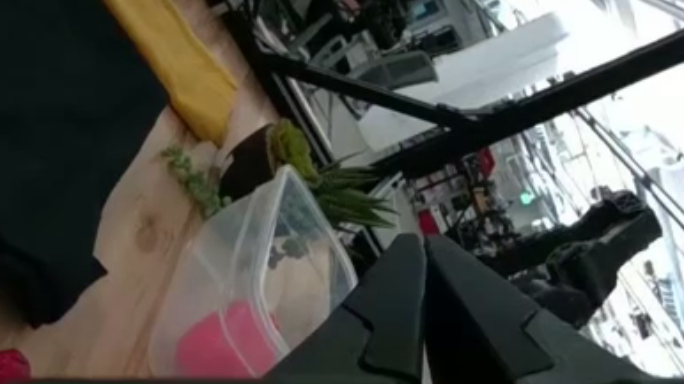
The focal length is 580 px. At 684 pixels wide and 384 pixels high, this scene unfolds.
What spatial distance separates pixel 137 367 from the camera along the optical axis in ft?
1.077

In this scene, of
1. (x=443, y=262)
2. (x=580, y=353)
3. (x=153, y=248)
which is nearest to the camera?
(x=580, y=353)

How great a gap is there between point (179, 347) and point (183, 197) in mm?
147

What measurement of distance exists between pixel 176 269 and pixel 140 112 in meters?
0.110

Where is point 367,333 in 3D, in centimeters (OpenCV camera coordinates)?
(0.3, 1.6, 6.7)

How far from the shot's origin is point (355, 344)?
0.065 m

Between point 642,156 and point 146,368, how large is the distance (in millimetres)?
4351

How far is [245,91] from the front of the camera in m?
0.703

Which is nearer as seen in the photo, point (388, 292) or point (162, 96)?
point (388, 292)

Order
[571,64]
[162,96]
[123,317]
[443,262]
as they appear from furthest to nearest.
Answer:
[571,64]
[162,96]
[123,317]
[443,262]

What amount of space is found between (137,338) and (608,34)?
4.356m

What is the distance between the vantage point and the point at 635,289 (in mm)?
4171

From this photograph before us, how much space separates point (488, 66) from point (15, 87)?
12.343 feet

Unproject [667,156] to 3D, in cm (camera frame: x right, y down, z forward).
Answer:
(231.2, -24.9, 391.4)

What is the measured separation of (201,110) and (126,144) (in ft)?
0.500

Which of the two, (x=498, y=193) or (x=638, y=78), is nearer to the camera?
(x=638, y=78)

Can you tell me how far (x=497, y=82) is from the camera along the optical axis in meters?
3.814

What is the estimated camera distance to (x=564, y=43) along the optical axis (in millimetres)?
3915

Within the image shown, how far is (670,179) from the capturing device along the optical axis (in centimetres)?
391.9

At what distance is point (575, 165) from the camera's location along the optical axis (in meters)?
4.119

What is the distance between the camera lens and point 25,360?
241 millimetres

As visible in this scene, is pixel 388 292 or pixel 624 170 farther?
pixel 624 170

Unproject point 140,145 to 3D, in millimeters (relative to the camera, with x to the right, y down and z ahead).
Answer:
(-131, -31, 384)
